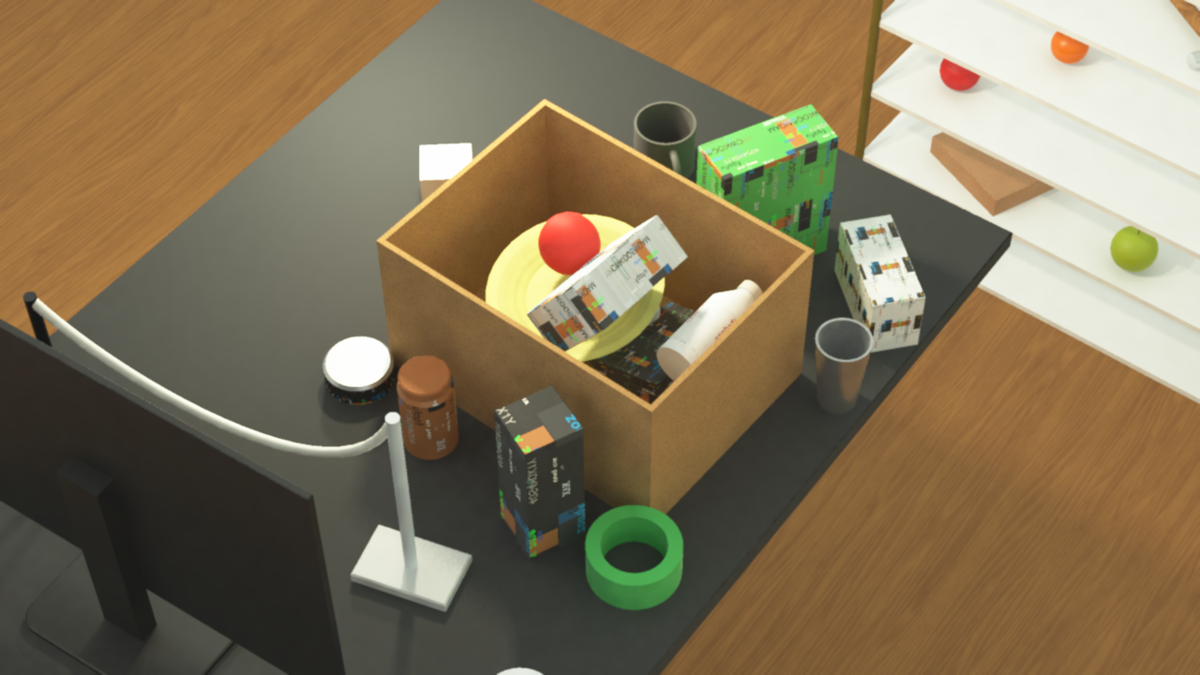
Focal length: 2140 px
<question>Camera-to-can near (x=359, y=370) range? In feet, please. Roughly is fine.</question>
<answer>8 ft</answer>
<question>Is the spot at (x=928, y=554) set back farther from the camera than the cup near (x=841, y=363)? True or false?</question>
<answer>True</answer>
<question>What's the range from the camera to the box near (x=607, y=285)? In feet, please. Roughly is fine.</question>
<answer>8 ft</answer>
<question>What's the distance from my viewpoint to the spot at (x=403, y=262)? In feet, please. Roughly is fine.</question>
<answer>8 ft</answer>
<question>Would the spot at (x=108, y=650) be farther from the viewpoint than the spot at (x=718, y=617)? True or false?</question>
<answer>False</answer>
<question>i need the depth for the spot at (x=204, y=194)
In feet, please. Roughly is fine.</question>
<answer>13 ft</answer>
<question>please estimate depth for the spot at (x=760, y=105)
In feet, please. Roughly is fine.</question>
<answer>14 ft</answer>
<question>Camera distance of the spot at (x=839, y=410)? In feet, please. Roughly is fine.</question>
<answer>8 ft</answer>
